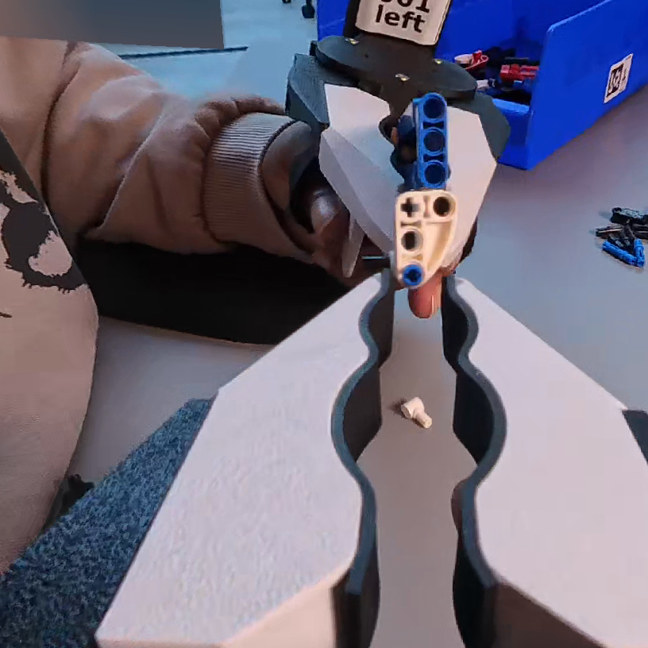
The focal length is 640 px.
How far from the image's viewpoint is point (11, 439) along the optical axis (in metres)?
0.288

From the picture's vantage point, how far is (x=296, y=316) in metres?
0.344

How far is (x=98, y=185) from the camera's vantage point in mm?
408

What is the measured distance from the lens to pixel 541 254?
378 mm

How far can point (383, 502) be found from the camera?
0.858ft

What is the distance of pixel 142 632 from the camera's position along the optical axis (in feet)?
0.221

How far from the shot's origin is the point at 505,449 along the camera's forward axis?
0.084 metres

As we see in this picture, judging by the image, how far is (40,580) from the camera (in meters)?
0.075

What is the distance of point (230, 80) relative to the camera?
69.4 cm
